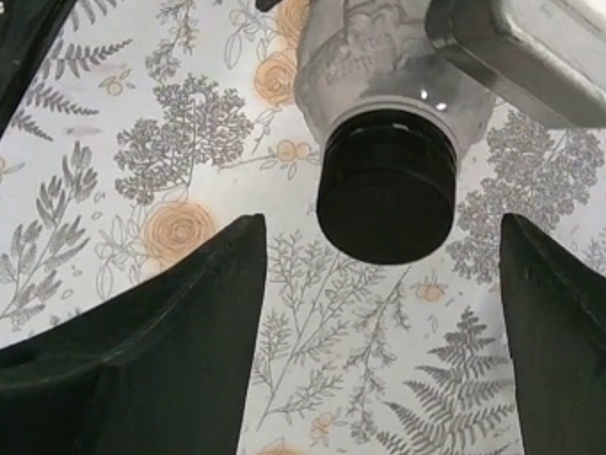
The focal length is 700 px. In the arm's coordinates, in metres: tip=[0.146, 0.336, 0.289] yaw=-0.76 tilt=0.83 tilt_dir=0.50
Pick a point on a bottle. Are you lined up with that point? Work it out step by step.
Bottle: at (397, 116)
Spot straight below the gripper: (381, 230)
Gap right in the picture ≈ 0.003 m
Gap up in the picture ≈ 0.025 m
Picture right, in the arm's axes = (cos(yaw), sin(yaw)) = (cos(-0.76), sin(-0.76)) = (0.725, -0.689)
Picture up, in the arm's axes = (-sin(yaw), cos(yaw)) = (0.689, 0.725)
Move = gap right × picture right + gap up × picture up = 0.003 × (0.725, -0.689) + 0.025 × (0.689, 0.725) = (0.019, 0.016) m
New position = tip + move = (0.146, 0.336) + (0.019, 0.016) = (0.165, 0.352) m
Length of the move = √(0.019² + 0.016²) = 0.025 m
Lined up (within 0.02 m)? 0.025 ≥ 0.02, so no
